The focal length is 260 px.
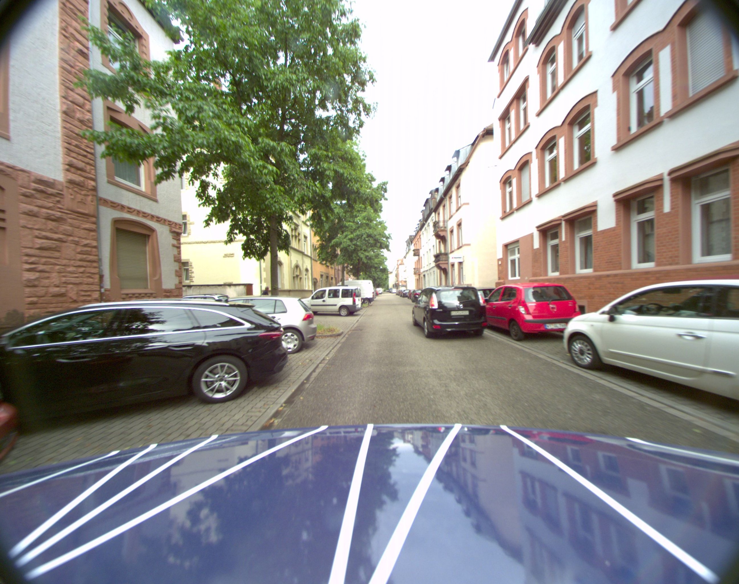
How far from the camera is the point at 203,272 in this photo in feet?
61.7

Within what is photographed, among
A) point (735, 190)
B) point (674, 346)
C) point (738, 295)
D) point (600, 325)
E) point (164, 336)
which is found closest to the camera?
point (738, 295)

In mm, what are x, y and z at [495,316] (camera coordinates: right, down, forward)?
(3827, 670, 7947)

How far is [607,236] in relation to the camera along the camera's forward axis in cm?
785

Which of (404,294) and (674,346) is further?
(404,294)

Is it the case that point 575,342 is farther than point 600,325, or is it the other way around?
point 575,342

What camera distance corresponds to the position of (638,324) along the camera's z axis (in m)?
4.06

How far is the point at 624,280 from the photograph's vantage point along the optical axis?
7168 millimetres

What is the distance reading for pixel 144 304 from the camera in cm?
881

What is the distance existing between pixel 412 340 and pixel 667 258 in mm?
6546

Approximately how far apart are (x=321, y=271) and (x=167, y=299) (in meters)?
24.1

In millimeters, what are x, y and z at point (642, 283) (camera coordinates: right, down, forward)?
(6967, -289, 6669)

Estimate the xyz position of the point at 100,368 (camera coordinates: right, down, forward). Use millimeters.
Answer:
(-3133, 856, 3010)

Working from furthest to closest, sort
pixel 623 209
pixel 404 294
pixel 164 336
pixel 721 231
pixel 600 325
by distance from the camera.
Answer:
pixel 404 294, pixel 623 209, pixel 721 231, pixel 164 336, pixel 600 325

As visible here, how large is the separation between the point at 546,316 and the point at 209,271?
66.7ft

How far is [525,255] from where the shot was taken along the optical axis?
1236 cm

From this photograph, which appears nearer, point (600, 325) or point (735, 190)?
point (600, 325)

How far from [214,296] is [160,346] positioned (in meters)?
13.3

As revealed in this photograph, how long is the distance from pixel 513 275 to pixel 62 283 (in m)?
17.7

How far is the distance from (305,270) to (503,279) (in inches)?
740

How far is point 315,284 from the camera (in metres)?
31.3

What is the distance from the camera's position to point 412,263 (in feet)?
203

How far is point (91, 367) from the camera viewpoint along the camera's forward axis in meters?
2.93
